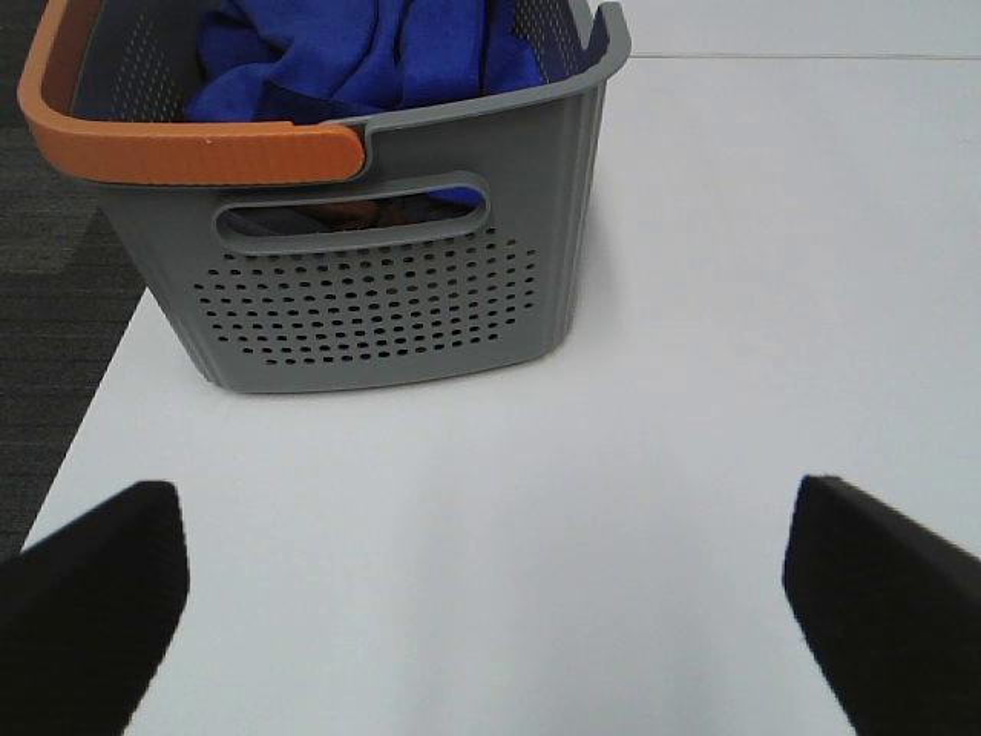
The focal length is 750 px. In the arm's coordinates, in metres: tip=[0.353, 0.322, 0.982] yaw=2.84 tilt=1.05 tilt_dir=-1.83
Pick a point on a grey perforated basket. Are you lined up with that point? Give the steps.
Grey perforated basket: at (382, 293)
Spot straight below the gripper: below the picture
Error right in the picture ≈ -0.060 m
Error up in the picture ≈ 0.204 m
Picture right, in the arm's axes = (cos(yaw), sin(yaw)) = (cos(2.84), sin(2.84)) = (-0.955, 0.297)
Picture up, in the arm's axes = (-sin(yaw), cos(yaw)) = (-0.297, -0.955)
Move = error right * picture right + error up * picture up = -0.060 * (-0.955, 0.297) + 0.204 * (-0.297, -0.955) = (-0.003, -0.213) m
Target = tip + move = (0.353, 0.322) + (-0.003, -0.213) = (0.350, 0.109) m
Length of the move = sqrt((-0.003)^2 + (-0.213)^2) = 0.213 m
Lined up (within 0.02 m)? 0.213 >= 0.02, so no
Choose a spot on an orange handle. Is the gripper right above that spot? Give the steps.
Orange handle: at (186, 147)
Spot straight below the gripper: below the picture
Error right in the picture ≈ -0.119 m
Error up in the picture ≈ 0.189 m
Picture right, in the arm's axes = (cos(yaw), sin(yaw)) = (cos(2.84), sin(2.84)) = (-0.955, 0.297)
Picture up, in the arm's axes = (-sin(yaw), cos(yaw)) = (-0.297, -0.955)
Move = error right * picture right + error up * picture up = -0.119 * (-0.955, 0.297) + 0.189 * (-0.297, -0.955) = (0.058, -0.216) m
Target = tip + move = (0.353, 0.322) + (0.058, -0.216) = (0.411, 0.106) m
Length of the move = sqrt(0.058^2 + (-0.216)^2) = 0.224 m
Lined up (within 0.02 m)? 0.224 >= 0.02, so no
